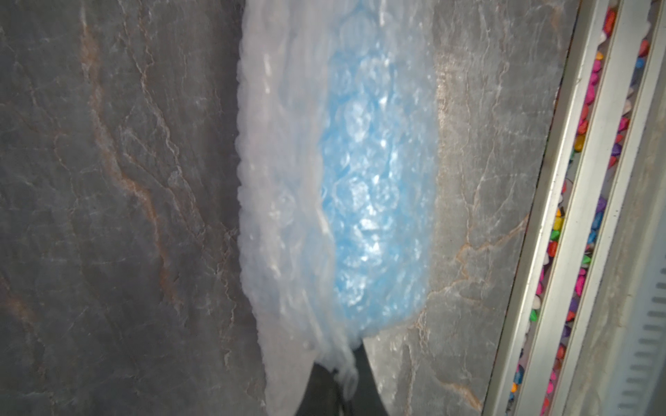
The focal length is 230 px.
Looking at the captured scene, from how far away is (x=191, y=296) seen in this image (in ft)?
0.528

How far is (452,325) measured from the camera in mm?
173

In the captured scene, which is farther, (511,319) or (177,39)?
(511,319)

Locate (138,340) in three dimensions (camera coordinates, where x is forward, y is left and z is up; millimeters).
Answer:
(163, 138, -89)

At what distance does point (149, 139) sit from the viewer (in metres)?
0.146

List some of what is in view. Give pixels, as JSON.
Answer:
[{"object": "blue goblet", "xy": [375, 180]}]

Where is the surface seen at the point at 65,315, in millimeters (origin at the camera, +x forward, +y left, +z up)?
(159, 184, -70)

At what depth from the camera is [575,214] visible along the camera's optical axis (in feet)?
0.560

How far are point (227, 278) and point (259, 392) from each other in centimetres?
8.6

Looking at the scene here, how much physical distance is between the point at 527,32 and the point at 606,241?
154 millimetres

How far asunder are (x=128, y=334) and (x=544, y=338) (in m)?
0.309

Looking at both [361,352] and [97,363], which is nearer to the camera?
[361,352]

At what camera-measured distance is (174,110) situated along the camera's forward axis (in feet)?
0.475

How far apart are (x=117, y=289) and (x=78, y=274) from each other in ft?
0.086

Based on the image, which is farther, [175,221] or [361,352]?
[175,221]

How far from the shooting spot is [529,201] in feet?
0.537

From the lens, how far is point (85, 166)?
147mm

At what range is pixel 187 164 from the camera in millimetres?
149
